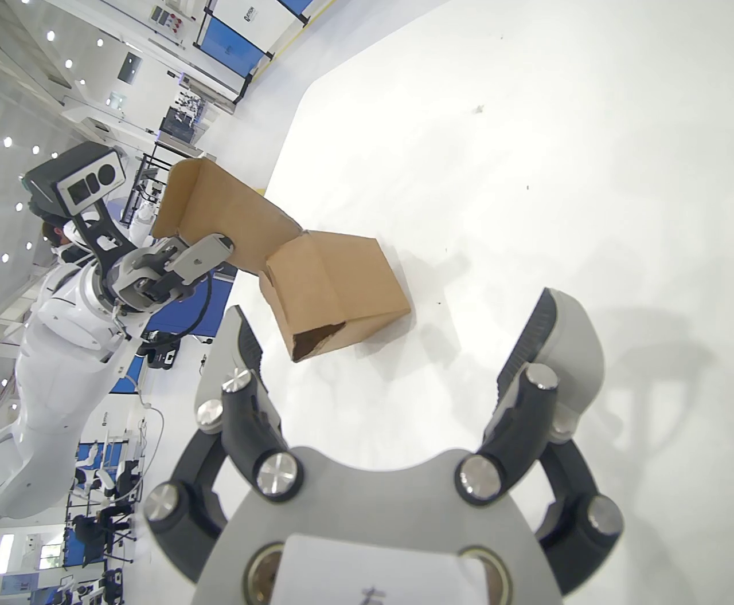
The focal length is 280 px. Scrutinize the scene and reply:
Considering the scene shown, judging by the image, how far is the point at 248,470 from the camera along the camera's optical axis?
63mm

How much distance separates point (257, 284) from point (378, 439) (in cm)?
38.8

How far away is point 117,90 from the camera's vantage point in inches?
165.56

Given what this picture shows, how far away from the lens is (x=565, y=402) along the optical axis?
0.238ft

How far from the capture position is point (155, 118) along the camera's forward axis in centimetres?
467.2

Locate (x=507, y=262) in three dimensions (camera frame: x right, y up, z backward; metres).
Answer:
(0.096, 0.020, -0.205)

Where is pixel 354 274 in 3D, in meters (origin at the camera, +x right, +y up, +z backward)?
(-0.019, 0.014, -0.237)

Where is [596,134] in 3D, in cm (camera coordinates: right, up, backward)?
(14.9, 10.7, -18.4)

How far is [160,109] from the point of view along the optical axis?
464.2cm

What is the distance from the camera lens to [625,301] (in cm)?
15.3

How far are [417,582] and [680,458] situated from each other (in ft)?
0.527

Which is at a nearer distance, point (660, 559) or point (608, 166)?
point (660, 559)

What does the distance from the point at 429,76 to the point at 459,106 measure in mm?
86

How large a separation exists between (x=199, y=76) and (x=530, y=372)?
246.12 inches

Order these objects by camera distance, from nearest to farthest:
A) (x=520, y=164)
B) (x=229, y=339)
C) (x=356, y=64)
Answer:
(x=229, y=339), (x=520, y=164), (x=356, y=64)

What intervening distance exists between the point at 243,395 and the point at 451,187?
247 mm

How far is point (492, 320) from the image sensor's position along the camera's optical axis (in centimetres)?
20.2

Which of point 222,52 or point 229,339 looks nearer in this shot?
point 229,339

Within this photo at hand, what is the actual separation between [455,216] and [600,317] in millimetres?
135

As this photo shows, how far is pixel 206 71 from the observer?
13.950 ft

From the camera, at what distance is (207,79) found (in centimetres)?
429.2

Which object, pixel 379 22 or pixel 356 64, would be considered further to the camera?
pixel 379 22

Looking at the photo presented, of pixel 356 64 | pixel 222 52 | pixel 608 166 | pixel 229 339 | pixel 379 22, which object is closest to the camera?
pixel 229 339
